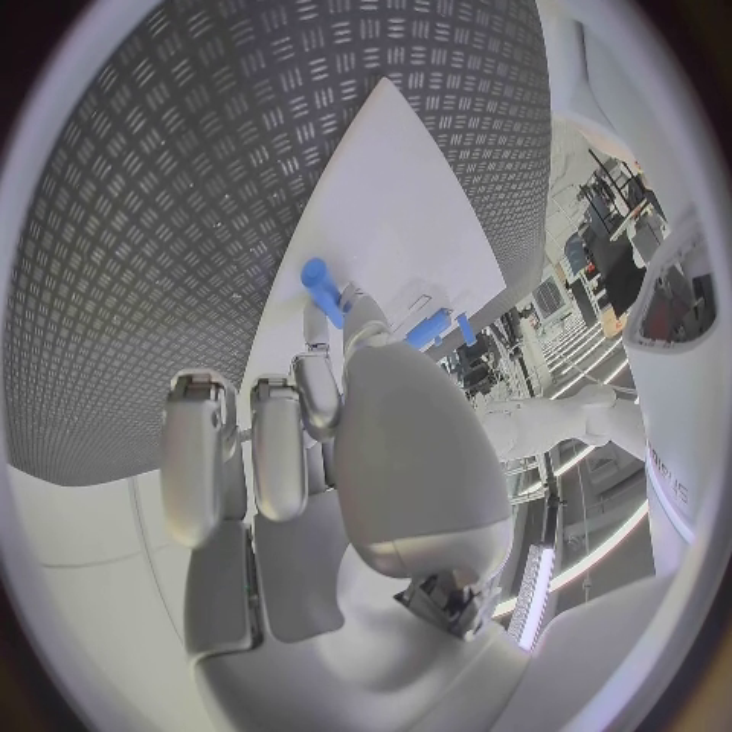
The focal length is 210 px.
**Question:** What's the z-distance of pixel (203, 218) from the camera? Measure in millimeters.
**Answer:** 62

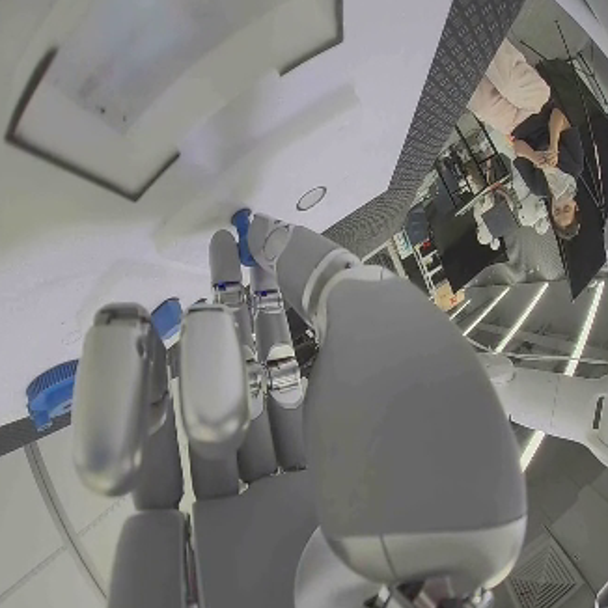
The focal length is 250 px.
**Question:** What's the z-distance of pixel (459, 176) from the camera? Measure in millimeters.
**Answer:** 2213

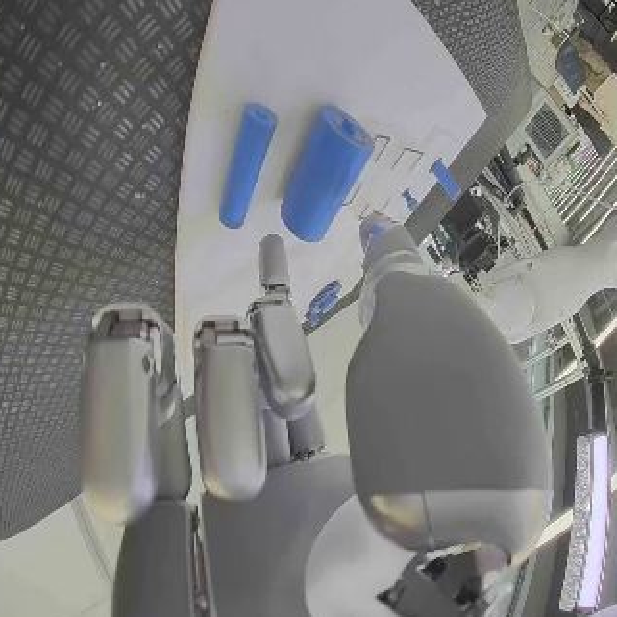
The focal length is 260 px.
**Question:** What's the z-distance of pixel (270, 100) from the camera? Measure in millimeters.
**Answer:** 108

